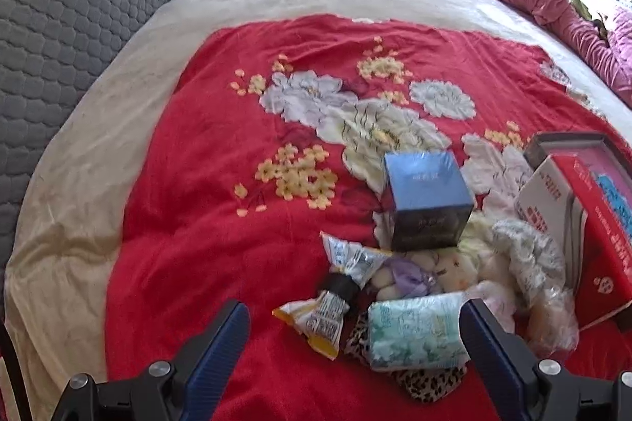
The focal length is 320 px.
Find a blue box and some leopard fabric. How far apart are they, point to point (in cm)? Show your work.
Blue box: at (427, 206), depth ≈ 27.3 cm
Leopard fabric: at (427, 383), depth ≈ 22.6 cm
Difference across the image ≈ 14.4 cm
Depth difference = 27.3 - 22.6 = 4.7 cm
Distance = sqrt(difference across the image^2 + depth difference^2) = sqrt(14.4^2 + 4.7^2) = 15.1 cm
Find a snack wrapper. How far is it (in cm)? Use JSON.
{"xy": [322, 316], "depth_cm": 24.0}
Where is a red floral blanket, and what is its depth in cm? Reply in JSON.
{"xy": [237, 250], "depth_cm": 28.0}
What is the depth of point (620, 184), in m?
0.405
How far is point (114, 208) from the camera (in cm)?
30.1
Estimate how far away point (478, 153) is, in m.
0.392
